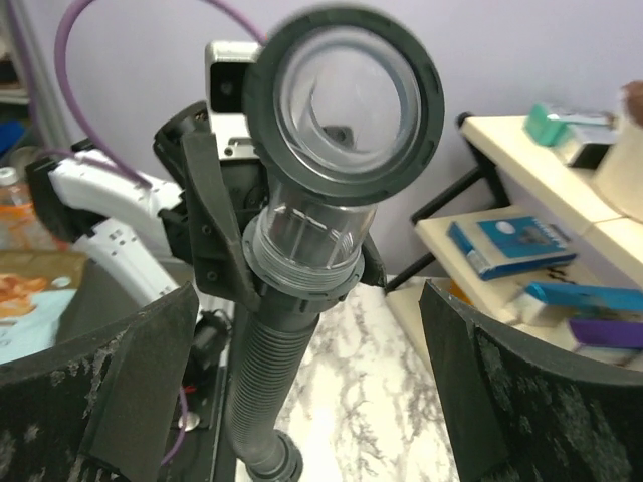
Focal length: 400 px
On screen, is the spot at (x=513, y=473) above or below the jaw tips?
The spot at (x=513, y=473) appears below the jaw tips in the image.
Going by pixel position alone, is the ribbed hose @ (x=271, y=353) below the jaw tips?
Yes.
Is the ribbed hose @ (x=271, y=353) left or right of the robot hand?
left
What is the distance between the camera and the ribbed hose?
About 24.9cm from the camera.
